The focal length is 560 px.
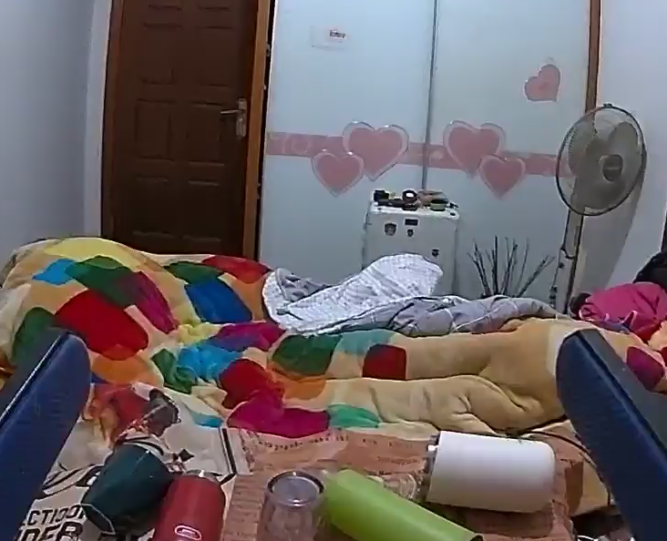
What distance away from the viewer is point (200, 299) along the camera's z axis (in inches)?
48.68

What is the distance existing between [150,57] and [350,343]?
7.637 ft

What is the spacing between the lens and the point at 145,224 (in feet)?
9.852

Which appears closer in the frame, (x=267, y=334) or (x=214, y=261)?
(x=267, y=334)

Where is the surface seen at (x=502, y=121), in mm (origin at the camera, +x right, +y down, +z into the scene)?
(749, -638, 2329)

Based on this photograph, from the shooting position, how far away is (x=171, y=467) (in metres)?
0.687

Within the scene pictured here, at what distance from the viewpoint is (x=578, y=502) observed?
61.7 cm

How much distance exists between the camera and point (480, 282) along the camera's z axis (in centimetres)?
245.9

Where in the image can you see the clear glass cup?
(293, 527)

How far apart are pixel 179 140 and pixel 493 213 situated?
5.494 feet

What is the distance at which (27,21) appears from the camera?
1.923 meters

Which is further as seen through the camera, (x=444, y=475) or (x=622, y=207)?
(x=622, y=207)

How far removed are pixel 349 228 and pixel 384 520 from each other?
1986 mm

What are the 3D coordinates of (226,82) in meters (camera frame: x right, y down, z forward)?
(-0.569, -0.984, 2.807)

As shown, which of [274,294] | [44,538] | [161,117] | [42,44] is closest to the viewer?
[44,538]

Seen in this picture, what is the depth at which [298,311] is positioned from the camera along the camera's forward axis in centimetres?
127.6

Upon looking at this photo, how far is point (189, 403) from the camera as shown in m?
0.917

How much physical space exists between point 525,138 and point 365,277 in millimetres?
1389
